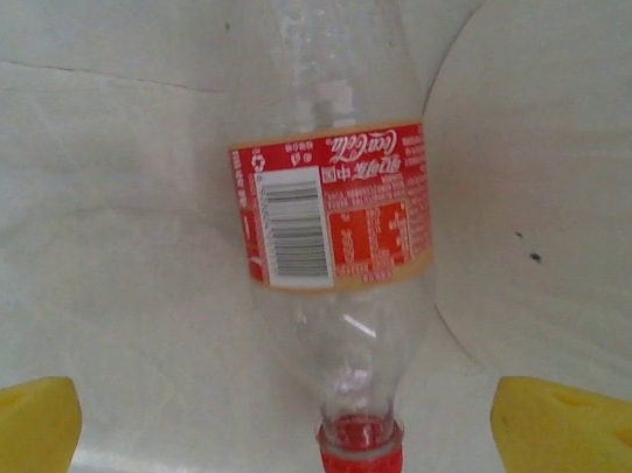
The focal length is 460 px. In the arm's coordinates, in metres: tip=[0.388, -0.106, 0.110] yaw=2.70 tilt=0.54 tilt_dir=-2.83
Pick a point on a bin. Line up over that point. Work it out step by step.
Bin: at (556, 180)
Going straight down, the gripper lands at: (192, 302)
Gap right in the image ≈ 0.091 m
Gap up in the image ≈ 0.045 m
Image right, in the arm's axes = (cos(yaw), sin(yaw)) = (cos(2.70), sin(2.70)) = (-0.904, 0.427)
Image up, in the arm's axes = (-sin(yaw), cos(yaw)) = (-0.427, -0.904)
Move = gap right · image right + gap up · image up = 0.091 · (-0.904, 0.427) + 0.045 · (-0.427, -0.904) = (-0.101, -0.002) m
Goal = tip + move = (0.388, -0.106) + (-0.101, -0.002) = (0.287, -0.108) m
Length of the move = √((-0.101)² + (-0.002)²) = 0.101 m
Lined up before the move (within 0.02 m)? 0.101 ≥ 0.02, so no
